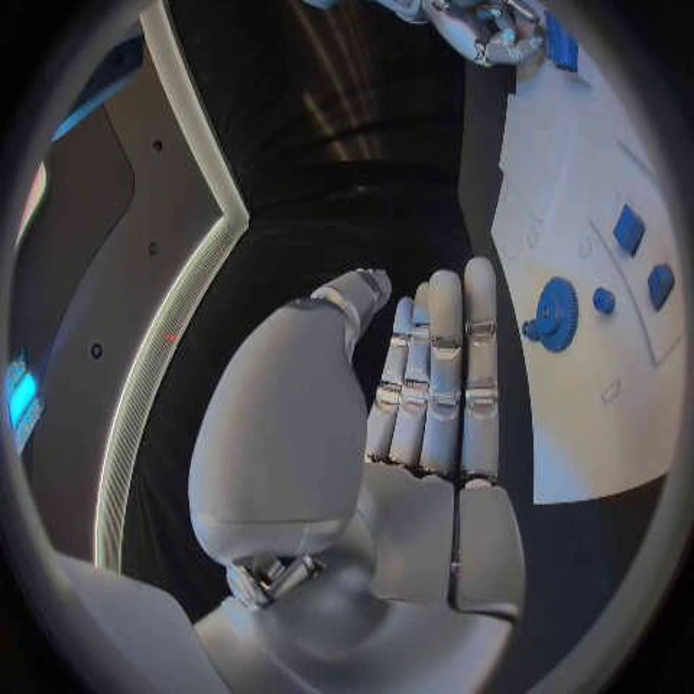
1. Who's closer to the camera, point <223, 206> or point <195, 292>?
Point <195, 292>
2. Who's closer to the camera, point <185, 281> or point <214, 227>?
Point <185, 281>
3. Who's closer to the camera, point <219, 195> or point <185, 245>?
Point <185, 245>
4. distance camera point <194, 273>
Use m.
1.099 meters
